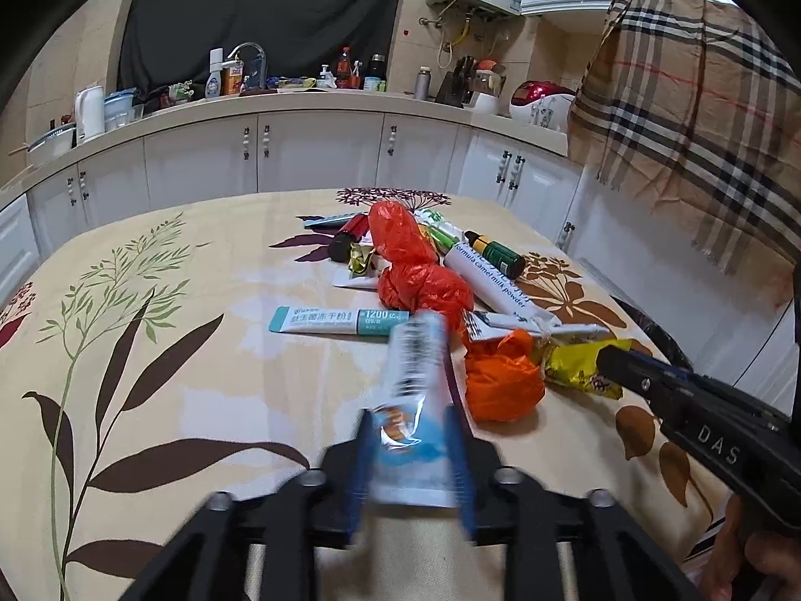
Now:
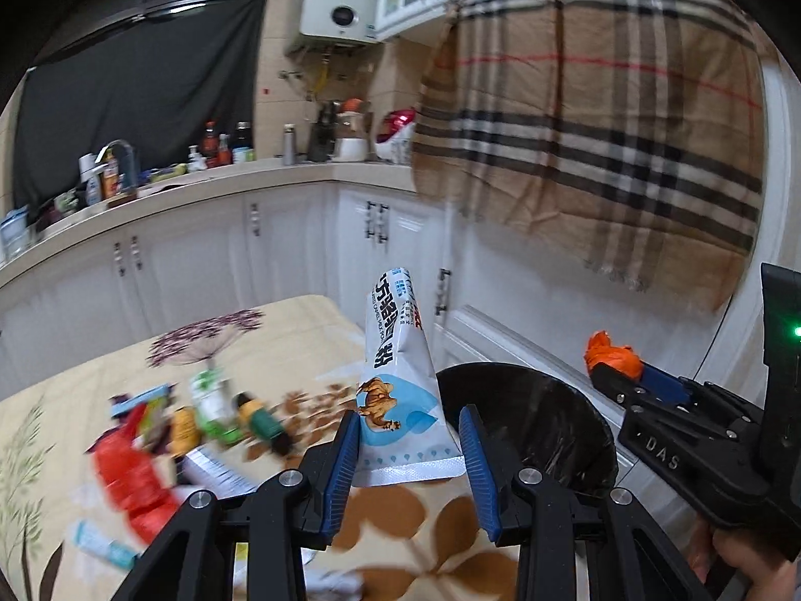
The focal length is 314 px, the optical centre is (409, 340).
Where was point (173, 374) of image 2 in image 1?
hidden
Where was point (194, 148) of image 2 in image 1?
[325, 67]
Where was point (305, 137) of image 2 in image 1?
[438, 82]
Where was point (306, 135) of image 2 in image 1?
[439, 81]
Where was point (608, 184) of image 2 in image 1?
[719, 189]
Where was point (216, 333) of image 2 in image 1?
[409, 198]
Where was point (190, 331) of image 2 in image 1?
[379, 191]
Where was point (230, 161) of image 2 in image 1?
[360, 87]
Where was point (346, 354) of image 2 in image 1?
[533, 239]
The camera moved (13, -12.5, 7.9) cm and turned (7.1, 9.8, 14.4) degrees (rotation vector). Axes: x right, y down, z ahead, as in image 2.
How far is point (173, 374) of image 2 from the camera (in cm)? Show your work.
Same point in image 1: hidden, so can't triangulate
Depth ≈ 27.4 cm
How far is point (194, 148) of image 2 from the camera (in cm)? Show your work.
Same point in image 1: (325, 67)
Lens distortion: too large to triangulate
Depth ≈ 102.5 cm
